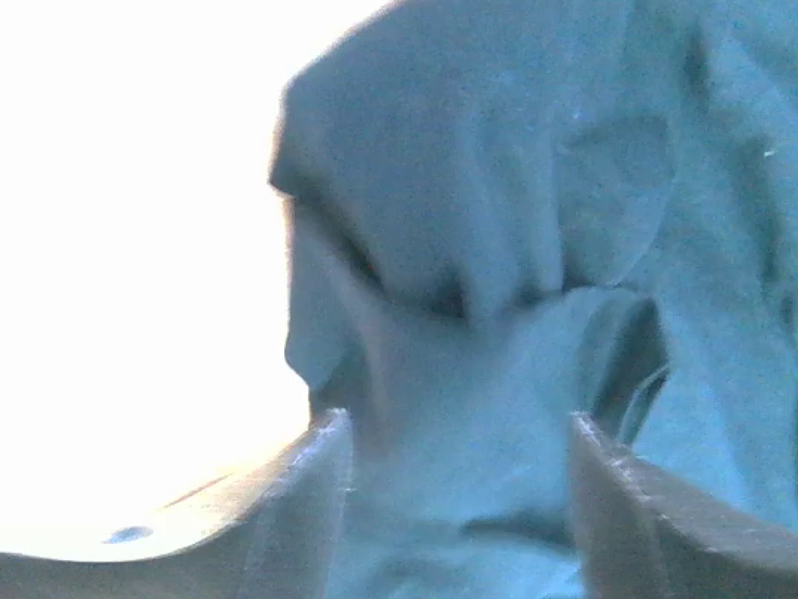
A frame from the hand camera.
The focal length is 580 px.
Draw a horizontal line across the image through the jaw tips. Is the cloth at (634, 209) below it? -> No.
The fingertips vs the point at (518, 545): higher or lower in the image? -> The fingertips are higher in the image.
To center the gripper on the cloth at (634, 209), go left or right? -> To center on the cloth at (634, 209), the arm must translate right.
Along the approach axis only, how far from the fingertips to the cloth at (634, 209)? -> Projected onto the approach axis, the distance from the fingertips to the cloth at (634, 209) comes to 10 cm.
